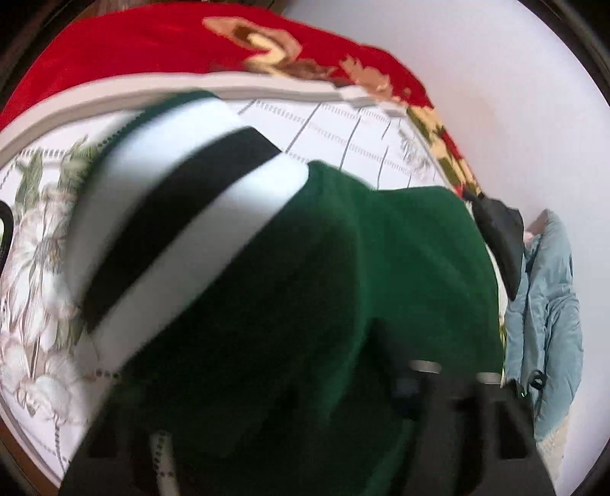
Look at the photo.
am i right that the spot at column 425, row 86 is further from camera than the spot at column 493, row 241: Yes.
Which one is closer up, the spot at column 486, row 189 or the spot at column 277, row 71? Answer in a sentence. That would be the spot at column 277, row 71.
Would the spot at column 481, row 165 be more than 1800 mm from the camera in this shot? No.
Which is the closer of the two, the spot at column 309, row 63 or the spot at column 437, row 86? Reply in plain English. The spot at column 309, row 63, by the look of it.
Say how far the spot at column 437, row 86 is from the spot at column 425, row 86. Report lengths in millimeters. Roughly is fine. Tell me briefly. About 71 mm apart.
